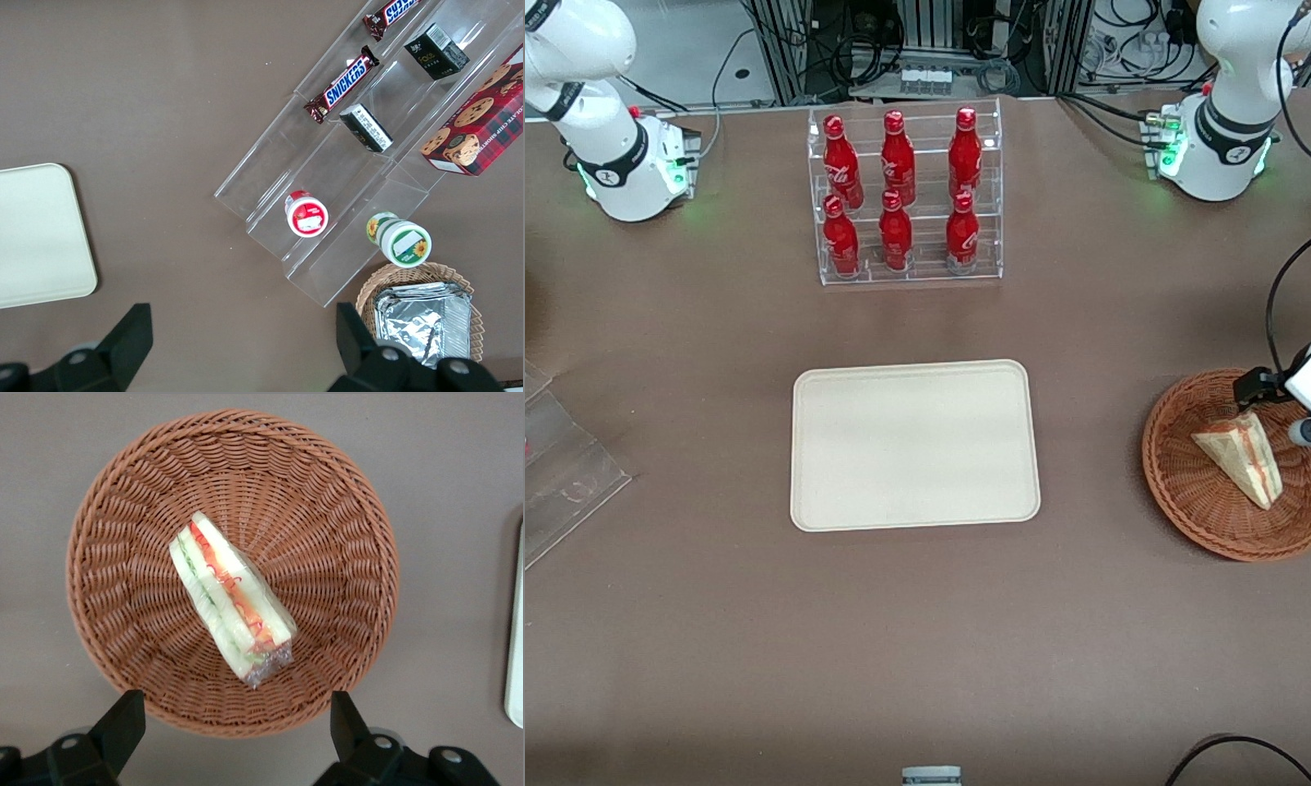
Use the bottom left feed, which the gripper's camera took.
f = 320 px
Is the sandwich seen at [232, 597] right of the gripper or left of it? Left.
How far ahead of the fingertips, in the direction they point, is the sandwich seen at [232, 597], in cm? Around 7.9 cm.
